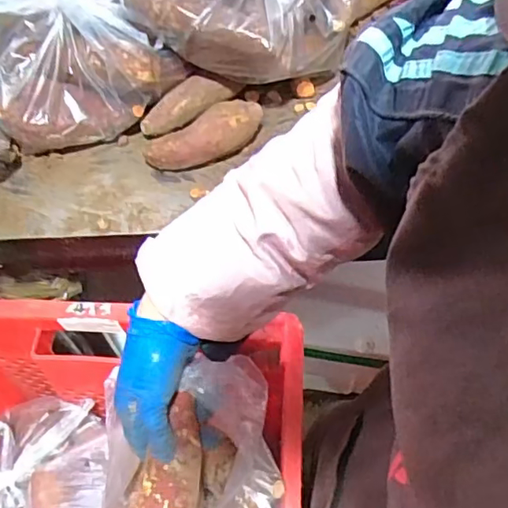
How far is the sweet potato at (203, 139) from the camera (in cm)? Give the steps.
Edge pixels: (152, 167), (261, 107)
Actual size: about 13.9 cm
Size in pixels = sqrt((261 - 152)^2 + (167 - 107)^2) = 124 px
Focal length: about 560 px
Depth = focal length * actual size / size in pixels = 560 * 13.9 / 124 = 62.8 cm
